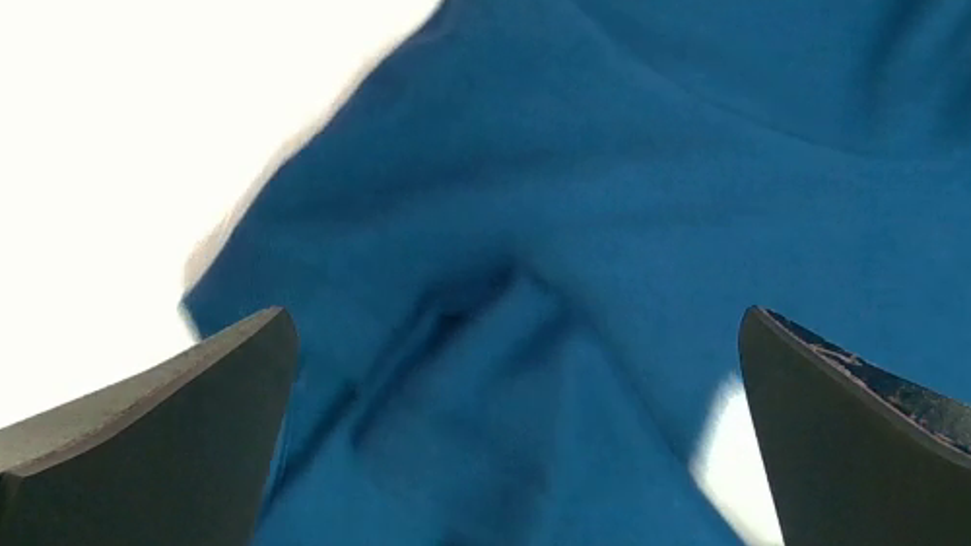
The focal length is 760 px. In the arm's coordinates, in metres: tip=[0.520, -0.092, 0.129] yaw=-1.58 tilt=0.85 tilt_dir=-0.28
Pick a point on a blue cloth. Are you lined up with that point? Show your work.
Blue cloth: pixel (684, 102)
Going straight down, the gripper lands at: (422, 267)
Offset right in the picture ≈ 0.096 m
Offset up in the picture ≈ 0.057 m
Picture right, in the arm's axes = (cos(yaw), sin(yaw)) = (cos(-1.58), sin(-1.58)) = (-0.009, -1.000)
Picture up, in the arm's axes = (-sin(yaw), cos(yaw)) = (1.000, -0.009)
Move = offset right · picture right + offset up · picture up = 0.096 · (-0.009, -1.000) + 0.057 · (1.000, -0.009) = (0.056, -0.097) m
Goal = tip + move = (0.520, -0.092) + (0.056, -0.097) = (0.576, -0.189) m
Length of the move = √(0.056² + (-0.097)²) = 0.112 m
Lined up (within 0.02 m)? 0.112 ≥ 0.02, so no
